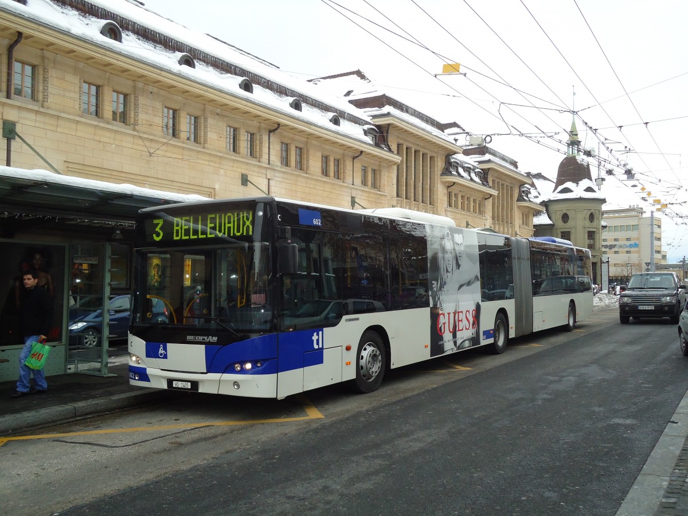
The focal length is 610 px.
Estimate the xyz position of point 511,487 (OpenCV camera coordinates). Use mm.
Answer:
(1410, 1930, 5148)

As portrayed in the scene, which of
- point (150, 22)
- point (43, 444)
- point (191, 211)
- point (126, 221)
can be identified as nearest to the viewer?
point (43, 444)

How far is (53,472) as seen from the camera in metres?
5.76

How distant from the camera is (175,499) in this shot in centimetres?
493

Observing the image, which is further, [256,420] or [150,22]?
[150,22]

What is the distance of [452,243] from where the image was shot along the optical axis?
12.7m

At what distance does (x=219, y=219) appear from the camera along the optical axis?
26.3ft

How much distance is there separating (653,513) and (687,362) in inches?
365

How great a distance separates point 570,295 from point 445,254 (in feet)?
33.1

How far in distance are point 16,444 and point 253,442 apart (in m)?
2.64

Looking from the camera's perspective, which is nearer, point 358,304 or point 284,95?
point 358,304

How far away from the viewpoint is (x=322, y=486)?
17.0ft

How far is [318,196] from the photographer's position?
32.9m

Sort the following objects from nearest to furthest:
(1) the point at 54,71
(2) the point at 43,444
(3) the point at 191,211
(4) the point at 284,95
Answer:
(2) the point at 43,444
(3) the point at 191,211
(1) the point at 54,71
(4) the point at 284,95

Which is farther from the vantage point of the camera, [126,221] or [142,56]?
[142,56]

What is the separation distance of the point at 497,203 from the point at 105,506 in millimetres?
59721

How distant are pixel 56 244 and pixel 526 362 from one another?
9.48 metres

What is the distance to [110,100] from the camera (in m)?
22.8

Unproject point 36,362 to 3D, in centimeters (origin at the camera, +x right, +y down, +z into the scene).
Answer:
(-439, 149, 874)

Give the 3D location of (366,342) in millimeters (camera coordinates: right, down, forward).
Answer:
(343, 1314, 9516)

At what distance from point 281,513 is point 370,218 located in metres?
5.96

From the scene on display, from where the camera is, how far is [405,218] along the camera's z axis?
11.4m

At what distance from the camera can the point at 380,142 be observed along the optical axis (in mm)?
38875
